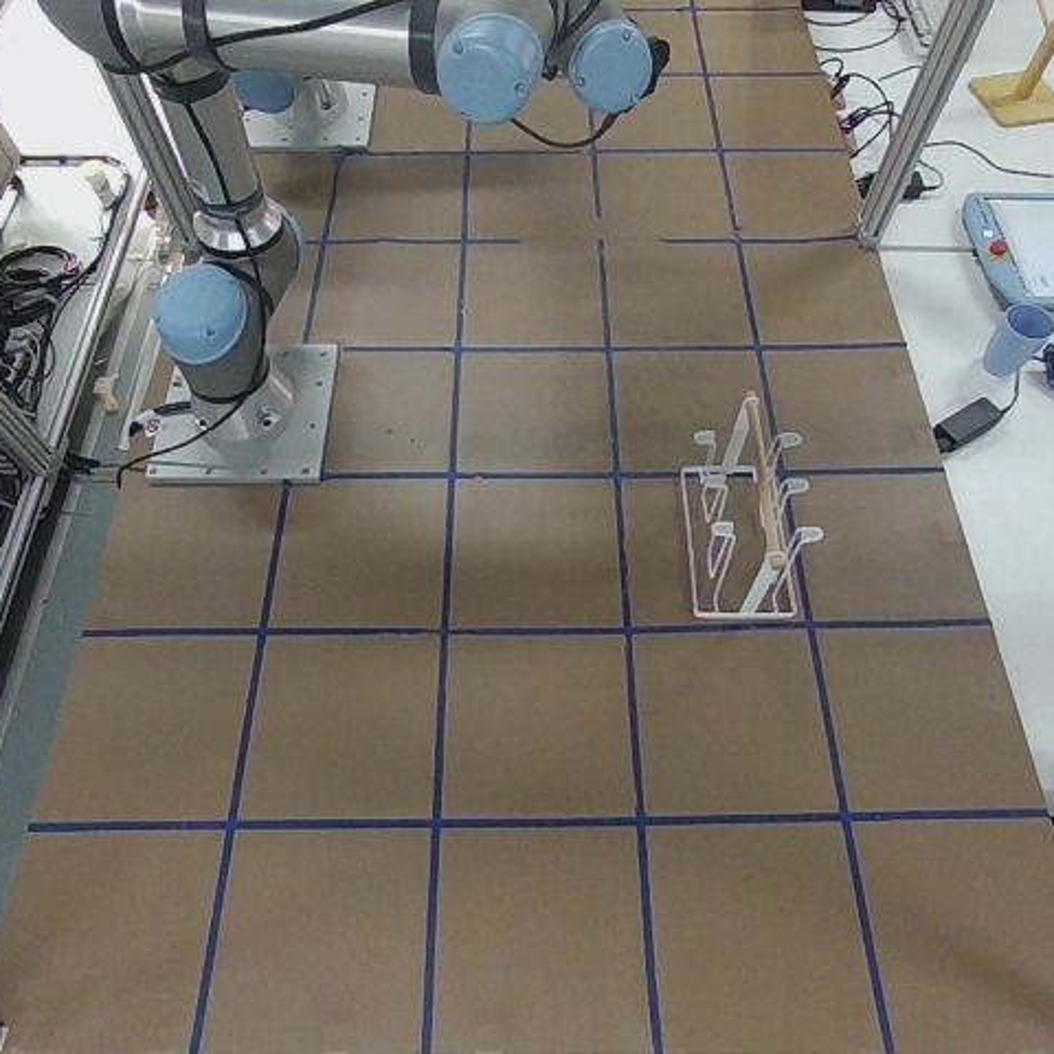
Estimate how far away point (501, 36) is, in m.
0.611
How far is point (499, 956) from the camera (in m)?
0.878
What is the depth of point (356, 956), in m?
0.881
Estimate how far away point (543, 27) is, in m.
0.647
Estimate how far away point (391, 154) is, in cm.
153.8
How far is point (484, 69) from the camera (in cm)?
61.7
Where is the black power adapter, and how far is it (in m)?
(956, 429), 1.285 m
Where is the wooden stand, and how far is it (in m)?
(1022, 97), 1.707 m
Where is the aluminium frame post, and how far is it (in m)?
(947, 60), 1.122 m
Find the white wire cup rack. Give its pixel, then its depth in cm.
(741, 552), 111.4 cm
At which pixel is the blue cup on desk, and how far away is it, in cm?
(1026, 328), 131.1 cm
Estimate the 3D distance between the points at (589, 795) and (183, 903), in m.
0.473
